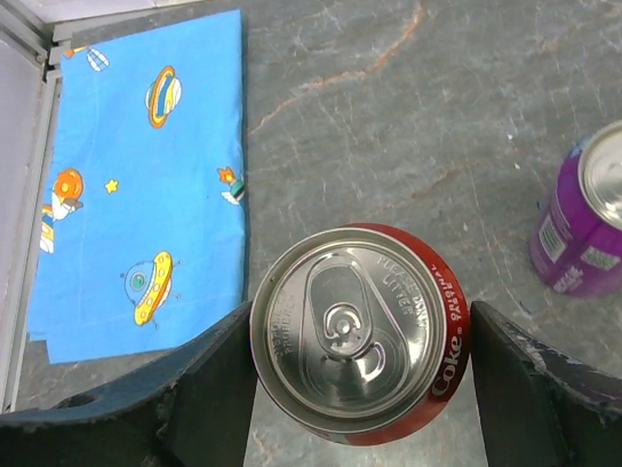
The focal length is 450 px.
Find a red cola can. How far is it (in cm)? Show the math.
Location: (361, 317)
Opposite edges: (360, 223), (360, 444)
Size in the image = 444 - 223 = 221 px
True size ≈ 5.9 cm
Distance = focal length × true size / size in the image = 450 × 5.9 / 221 = 12.0 cm
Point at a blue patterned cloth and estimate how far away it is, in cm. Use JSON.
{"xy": [141, 266], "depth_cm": 33.8}
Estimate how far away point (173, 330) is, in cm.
31.9
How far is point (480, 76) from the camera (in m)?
0.341
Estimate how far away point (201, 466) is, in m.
0.094
